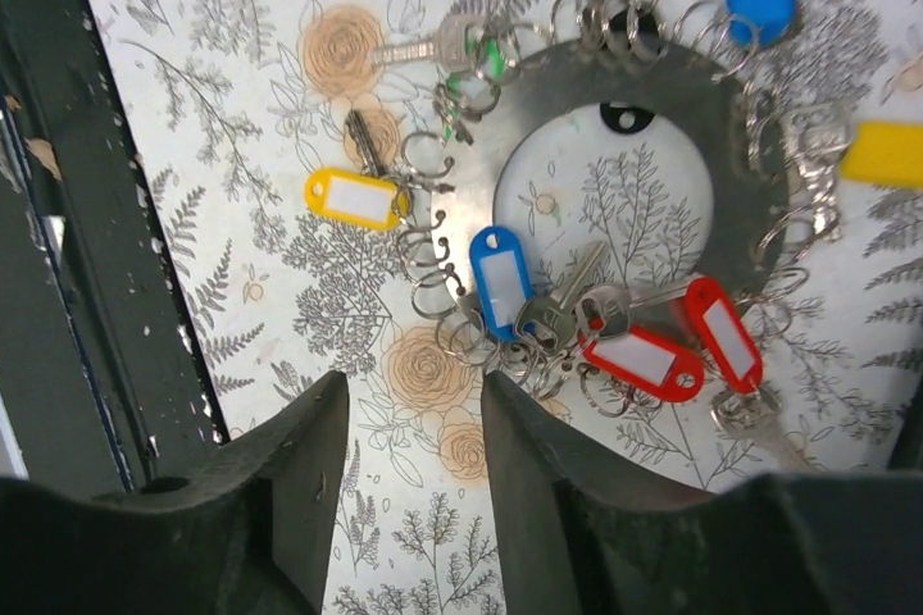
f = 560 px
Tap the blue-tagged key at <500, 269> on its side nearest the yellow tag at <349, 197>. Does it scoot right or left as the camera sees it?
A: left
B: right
B
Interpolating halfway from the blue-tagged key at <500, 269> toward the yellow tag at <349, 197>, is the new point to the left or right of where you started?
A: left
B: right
A
